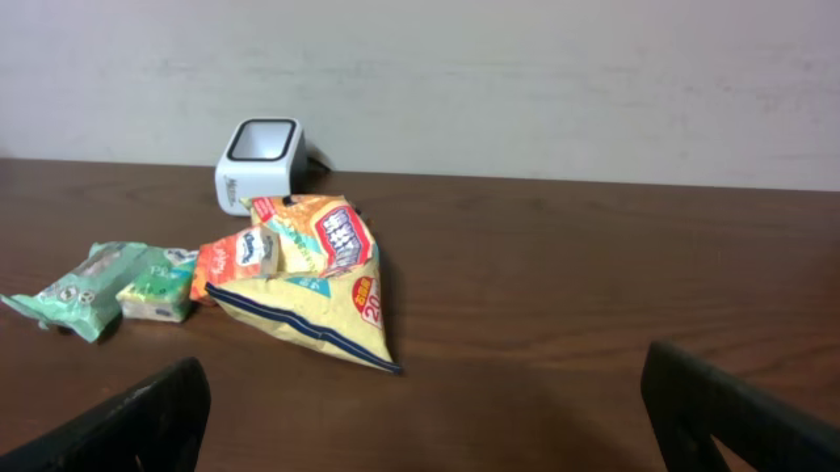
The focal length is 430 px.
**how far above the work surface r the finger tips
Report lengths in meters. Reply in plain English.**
To bring its tips level with the work surface, the hand must descend 0.167 m.

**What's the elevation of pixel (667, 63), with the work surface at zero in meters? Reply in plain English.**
Measured up from the work surface, pixel (667, 63) is at 0.157 m.

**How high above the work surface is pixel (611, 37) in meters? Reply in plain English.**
Measured up from the work surface, pixel (611, 37) is at 0.185 m.

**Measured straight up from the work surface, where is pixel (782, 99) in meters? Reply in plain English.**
Measured up from the work surface, pixel (782, 99) is at 0.118 m.

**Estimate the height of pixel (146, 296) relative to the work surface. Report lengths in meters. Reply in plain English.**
Measured up from the work surface, pixel (146, 296) is at 0.029 m.

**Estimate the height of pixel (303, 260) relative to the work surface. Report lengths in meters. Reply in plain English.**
Measured up from the work surface, pixel (303, 260) is at 0.036 m.

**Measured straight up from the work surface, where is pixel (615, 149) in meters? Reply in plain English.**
Measured up from the work surface, pixel (615, 149) is at 0.049 m.

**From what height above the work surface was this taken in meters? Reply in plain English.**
The camera is 0.246 m above the work surface.

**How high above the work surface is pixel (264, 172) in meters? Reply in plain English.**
Pixel (264, 172) is 0.058 m above the work surface.

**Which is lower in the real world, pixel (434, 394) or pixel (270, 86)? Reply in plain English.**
The one that's lower is pixel (434, 394).

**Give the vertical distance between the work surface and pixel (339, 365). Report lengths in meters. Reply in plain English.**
Pixel (339, 365) is 0.000 m above the work surface.

